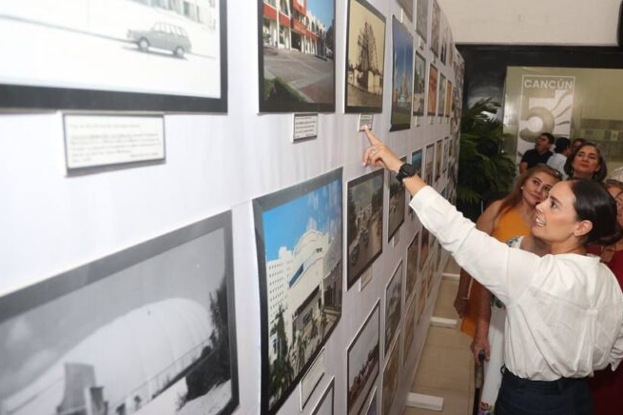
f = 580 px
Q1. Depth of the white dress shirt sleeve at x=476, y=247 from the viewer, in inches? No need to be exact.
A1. Looks like 61in.

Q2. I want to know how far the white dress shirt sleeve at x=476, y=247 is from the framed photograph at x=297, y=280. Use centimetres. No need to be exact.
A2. About 55cm, straight-line.

